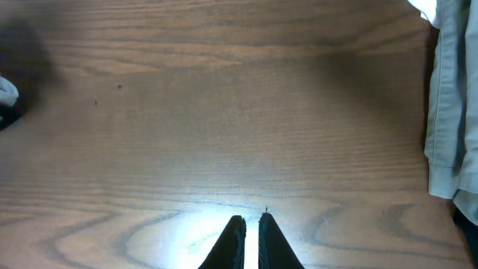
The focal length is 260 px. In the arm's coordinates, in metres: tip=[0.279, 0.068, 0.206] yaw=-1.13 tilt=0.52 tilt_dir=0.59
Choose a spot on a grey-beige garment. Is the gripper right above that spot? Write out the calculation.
Grey-beige garment: at (466, 142)
Where the gripper would land: (267, 184)
Gap right in the picture ≈ 0.198 m
Gap up in the picture ≈ 0.048 m
Picture right, in the arm's axes = (cos(yaw), sin(yaw)) = (cos(-1.13), sin(-1.13)) = (0.427, -0.904)
Picture up, in the arm's axes = (-sin(yaw), cos(yaw)) = (0.904, 0.427)
Move = gap right × picture right + gap up × picture up = 0.198 × (0.427, -0.904) + 0.048 × (0.904, 0.427) = (0.128, -0.158) m
Target = tip + move = (0.279, 0.068) + (0.128, -0.158) = (0.407, -0.090) m
Length of the move = √(0.128² + (-0.158)²) = 0.203 m
Lined up (within 0.02 m)? 0.203 ≥ 0.02, so no
